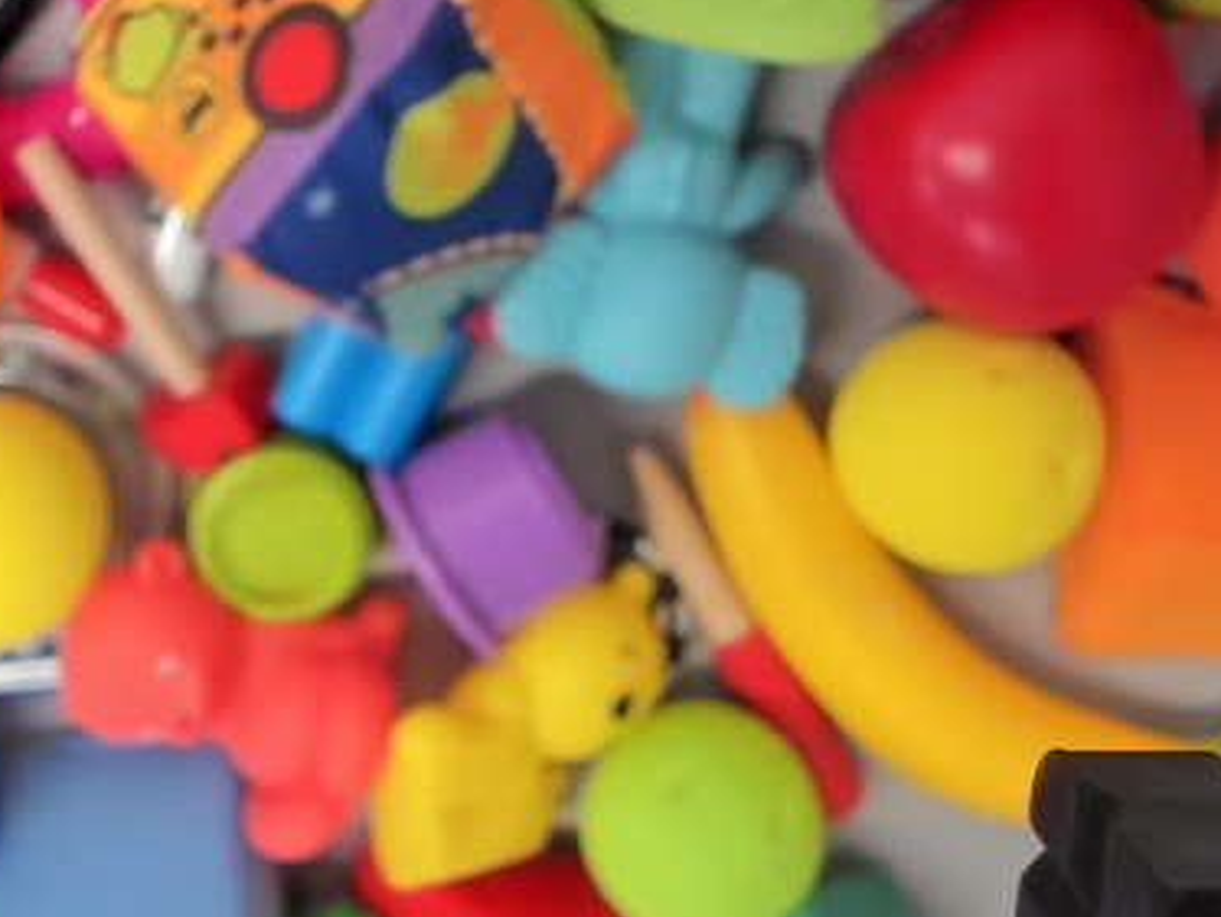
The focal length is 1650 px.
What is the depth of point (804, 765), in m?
0.437
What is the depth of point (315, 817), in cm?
40.9
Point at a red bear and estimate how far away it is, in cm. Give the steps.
Pixel: (223, 686)
Edges: (62, 656), (383, 742)
Span in pixels = sqrt((383 - 62)**2 + (742 - 656)**2) = 332 px
True span ~ 8.1 cm
Depth = focal length * true span / span in pixels = 1650 * 8.1 / 332 = 40.3 cm
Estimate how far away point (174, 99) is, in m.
0.327
